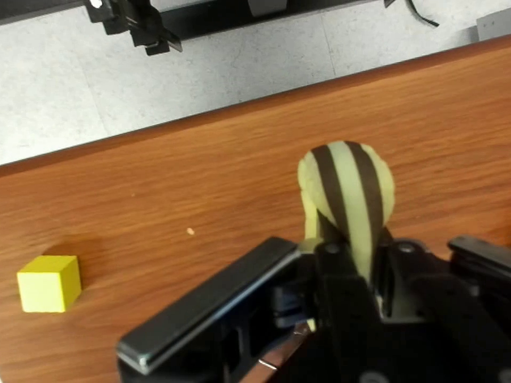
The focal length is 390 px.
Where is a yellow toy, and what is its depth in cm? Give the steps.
Position in the image: (48, 278)
Endpoints: (49, 255), (49, 311)
Apparent size = 311 - 255 = 56 px
Physical size: about 4.1 cm
Depth = focal length * physical size / apparent size = 390 * 4.1 / 56 = 28.6 cm
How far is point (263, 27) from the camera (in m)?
0.978
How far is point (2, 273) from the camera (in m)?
0.300
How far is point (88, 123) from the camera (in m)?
1.061
